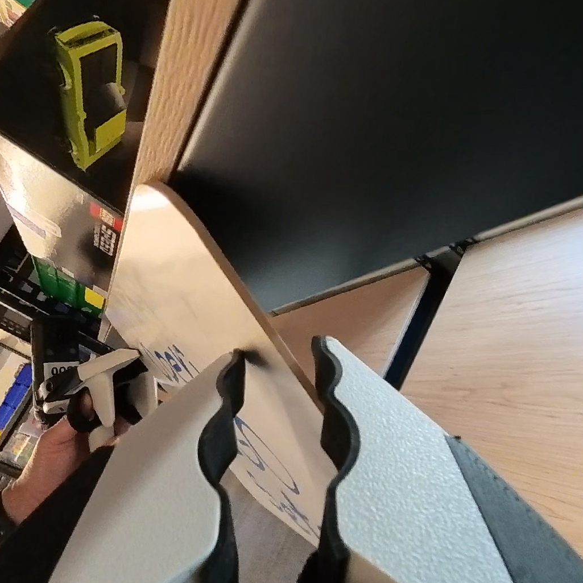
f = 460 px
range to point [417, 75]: 3 in
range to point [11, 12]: 17 in
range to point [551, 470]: 23 in
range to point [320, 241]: 5 in
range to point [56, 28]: 10 in
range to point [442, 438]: 4 in
